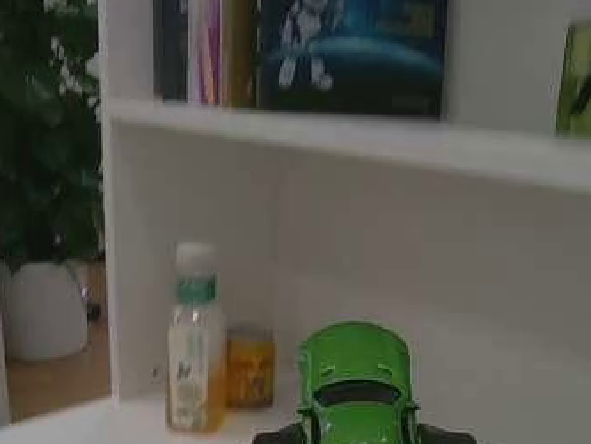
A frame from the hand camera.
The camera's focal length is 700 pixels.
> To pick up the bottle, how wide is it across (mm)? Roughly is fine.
Somewhere near 58 mm.
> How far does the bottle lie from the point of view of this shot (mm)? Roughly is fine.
Close to 725 mm.
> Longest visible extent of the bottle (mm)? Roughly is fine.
I'd put the bottle at 205 mm.
